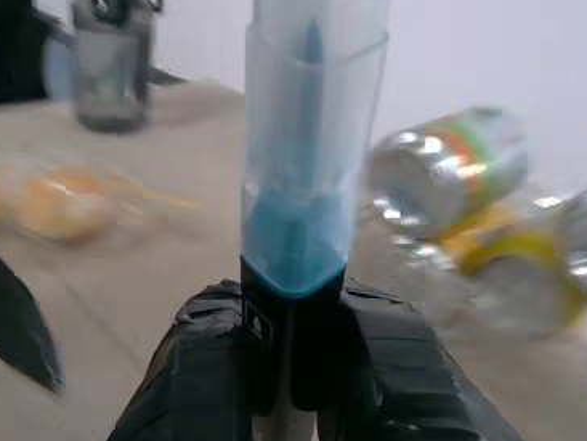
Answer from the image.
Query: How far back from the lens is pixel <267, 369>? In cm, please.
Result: About 8 cm from the camera.
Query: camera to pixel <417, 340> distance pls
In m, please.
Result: That's 0.08 m.
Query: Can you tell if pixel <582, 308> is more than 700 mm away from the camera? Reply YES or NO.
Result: NO
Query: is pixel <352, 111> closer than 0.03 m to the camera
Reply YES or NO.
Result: NO
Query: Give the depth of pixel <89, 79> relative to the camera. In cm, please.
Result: Its depth is about 65 cm.
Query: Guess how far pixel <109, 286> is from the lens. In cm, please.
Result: Estimated at 42 cm.
